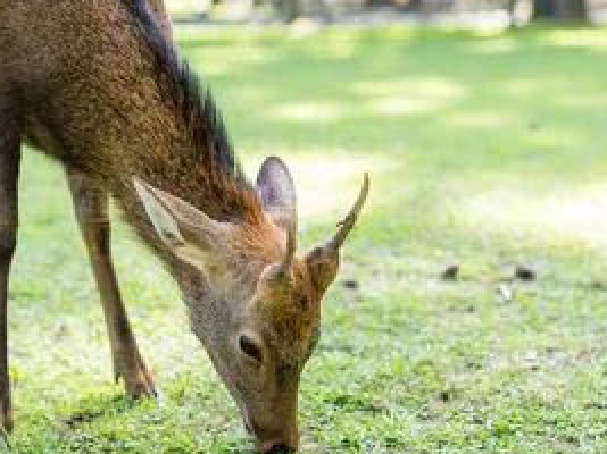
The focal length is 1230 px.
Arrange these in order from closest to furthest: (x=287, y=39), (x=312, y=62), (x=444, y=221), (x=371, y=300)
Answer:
(x=371, y=300) < (x=444, y=221) < (x=312, y=62) < (x=287, y=39)

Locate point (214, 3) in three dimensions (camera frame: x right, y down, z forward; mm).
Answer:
(-3906, -9872, 53563)

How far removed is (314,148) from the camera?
10.0m

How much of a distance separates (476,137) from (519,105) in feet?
8.37

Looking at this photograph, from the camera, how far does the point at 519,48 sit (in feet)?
73.9

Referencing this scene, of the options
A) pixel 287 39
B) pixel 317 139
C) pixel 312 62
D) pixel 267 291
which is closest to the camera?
pixel 267 291

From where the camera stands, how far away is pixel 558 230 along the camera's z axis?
6914mm

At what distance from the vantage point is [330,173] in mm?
8850

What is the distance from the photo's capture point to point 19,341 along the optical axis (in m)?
5.14

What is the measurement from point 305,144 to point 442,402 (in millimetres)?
6103

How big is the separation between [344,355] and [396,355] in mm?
212

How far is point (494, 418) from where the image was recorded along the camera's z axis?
13.7 ft

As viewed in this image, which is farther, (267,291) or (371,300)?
(371,300)

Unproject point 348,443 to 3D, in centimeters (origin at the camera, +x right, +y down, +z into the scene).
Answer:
(15, 71, 405)

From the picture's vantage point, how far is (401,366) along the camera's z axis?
4735 millimetres

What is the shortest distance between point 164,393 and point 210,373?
26 cm

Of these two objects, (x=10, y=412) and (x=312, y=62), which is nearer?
(x=10, y=412)

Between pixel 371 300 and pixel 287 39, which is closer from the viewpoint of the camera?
pixel 371 300

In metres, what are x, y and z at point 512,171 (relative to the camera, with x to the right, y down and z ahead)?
(1.49, -0.40, 8.79)

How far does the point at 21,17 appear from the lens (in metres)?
4.25

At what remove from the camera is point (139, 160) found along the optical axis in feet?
13.6

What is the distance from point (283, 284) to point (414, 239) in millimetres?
3215

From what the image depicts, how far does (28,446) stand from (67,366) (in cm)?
83
